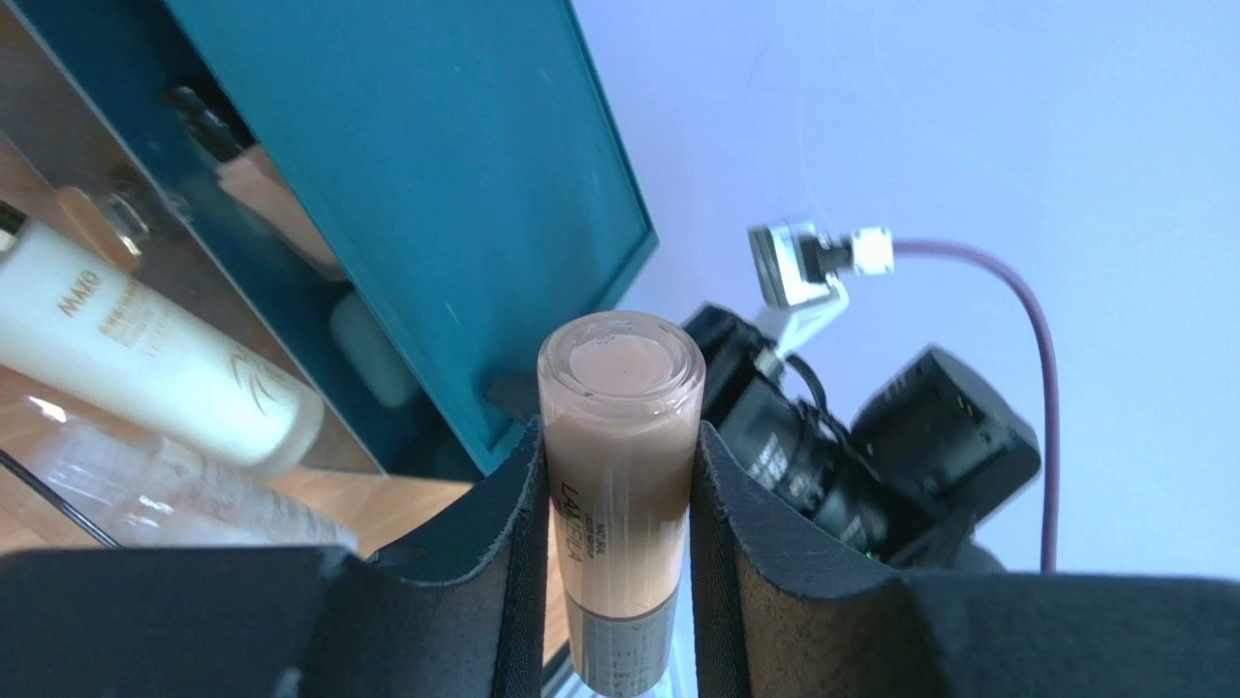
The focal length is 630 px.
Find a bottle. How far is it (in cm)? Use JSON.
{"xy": [101, 337], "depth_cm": 19.7}
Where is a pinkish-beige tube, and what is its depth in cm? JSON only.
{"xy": [622, 366], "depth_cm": 11.9}
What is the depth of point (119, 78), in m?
0.239
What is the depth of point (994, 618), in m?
0.033
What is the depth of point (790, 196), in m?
0.570
